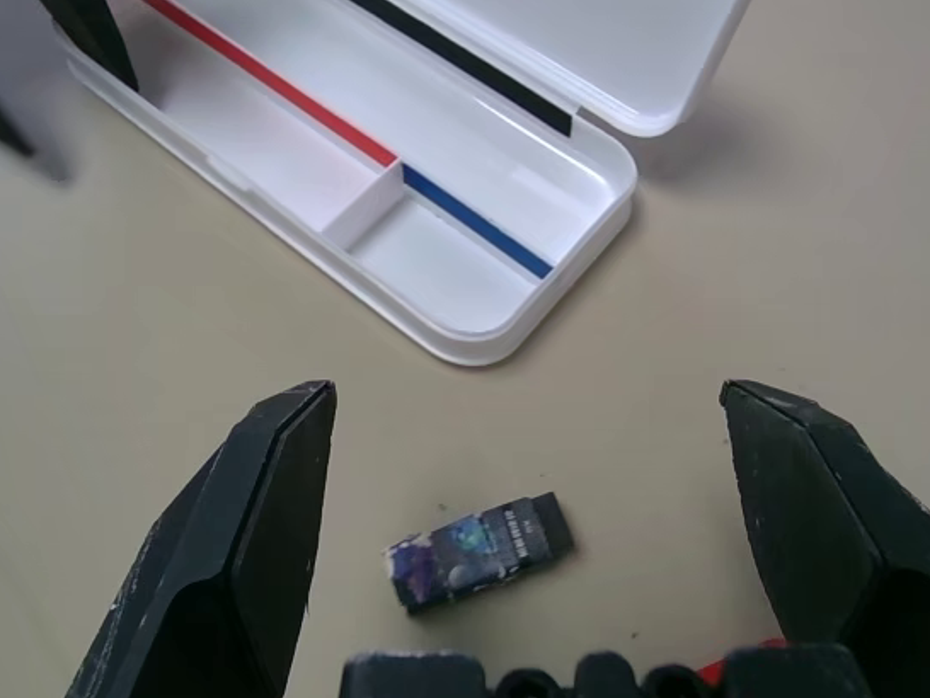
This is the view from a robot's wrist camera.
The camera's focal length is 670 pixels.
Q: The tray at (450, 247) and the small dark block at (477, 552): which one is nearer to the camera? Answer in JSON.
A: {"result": "small dark block"}
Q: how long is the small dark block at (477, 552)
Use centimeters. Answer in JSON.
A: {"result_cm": 4.4}
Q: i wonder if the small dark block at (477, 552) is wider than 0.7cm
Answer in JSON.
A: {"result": true}
